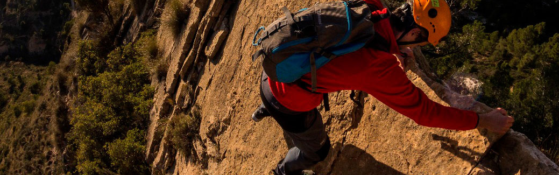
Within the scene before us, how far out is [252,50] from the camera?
501 centimetres

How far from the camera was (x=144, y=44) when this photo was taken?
8604 millimetres

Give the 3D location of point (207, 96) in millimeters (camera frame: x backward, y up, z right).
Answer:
(-5955, -132, -1054)

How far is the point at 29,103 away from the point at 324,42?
68.7ft

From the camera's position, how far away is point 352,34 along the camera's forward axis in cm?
237

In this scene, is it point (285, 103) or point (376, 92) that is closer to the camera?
point (376, 92)

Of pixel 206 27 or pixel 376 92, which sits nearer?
pixel 376 92

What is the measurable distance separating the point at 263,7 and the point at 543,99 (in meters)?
8.26

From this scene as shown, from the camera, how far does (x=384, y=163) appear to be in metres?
3.27

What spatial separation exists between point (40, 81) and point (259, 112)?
35472mm

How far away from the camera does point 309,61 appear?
2501mm

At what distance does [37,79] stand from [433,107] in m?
42.7

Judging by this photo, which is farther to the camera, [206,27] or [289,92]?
[206,27]

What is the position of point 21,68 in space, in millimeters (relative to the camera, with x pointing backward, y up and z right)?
(-46328, 2206, -28913)

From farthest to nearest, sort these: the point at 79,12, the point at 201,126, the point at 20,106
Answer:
1. the point at 20,106
2. the point at 79,12
3. the point at 201,126

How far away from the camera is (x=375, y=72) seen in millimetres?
2359

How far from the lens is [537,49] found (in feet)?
55.0

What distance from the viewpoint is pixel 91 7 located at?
460 inches

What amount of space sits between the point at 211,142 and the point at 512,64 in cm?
1681

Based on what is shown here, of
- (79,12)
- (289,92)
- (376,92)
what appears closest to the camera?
(376,92)

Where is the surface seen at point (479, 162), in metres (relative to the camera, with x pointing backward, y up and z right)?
(-2.58, -0.51, 1.37)

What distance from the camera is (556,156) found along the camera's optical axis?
3286mm

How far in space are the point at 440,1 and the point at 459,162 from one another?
114 cm
